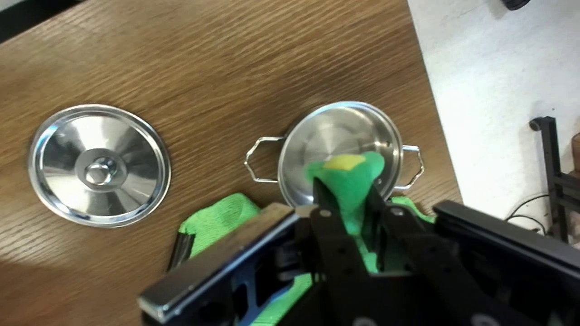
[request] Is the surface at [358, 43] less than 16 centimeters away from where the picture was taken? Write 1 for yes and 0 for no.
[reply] 0
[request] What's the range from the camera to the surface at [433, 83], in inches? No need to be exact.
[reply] 38 inches
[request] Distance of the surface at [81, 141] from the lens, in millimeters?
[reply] 248 millimeters
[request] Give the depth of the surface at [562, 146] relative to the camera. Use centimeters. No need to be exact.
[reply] 112 centimeters
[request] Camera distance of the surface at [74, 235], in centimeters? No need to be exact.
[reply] 28 centimeters
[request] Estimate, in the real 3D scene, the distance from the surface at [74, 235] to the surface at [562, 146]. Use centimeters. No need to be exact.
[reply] 139 centimeters
